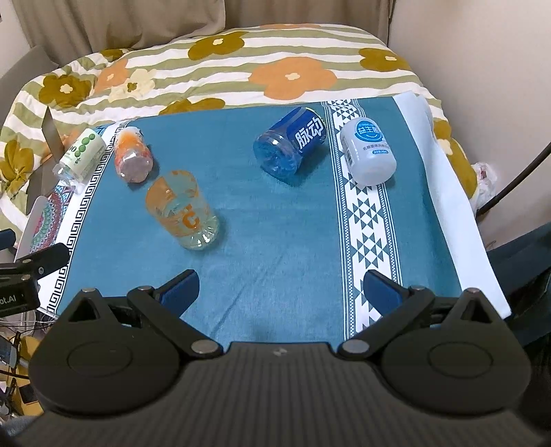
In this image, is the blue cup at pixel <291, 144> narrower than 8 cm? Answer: Yes
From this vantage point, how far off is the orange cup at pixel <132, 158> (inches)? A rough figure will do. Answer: Roughly 13 in.
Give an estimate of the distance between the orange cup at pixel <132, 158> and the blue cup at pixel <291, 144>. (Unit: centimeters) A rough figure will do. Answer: Roughly 22 cm.
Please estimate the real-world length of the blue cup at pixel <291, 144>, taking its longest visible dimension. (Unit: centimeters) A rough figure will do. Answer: I'd put the blue cup at pixel <291, 144> at 10 cm.
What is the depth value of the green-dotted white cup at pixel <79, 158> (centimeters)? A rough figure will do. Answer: About 34 cm from the camera.
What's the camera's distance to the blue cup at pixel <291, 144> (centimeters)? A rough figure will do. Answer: The blue cup at pixel <291, 144> sits about 30 cm away.
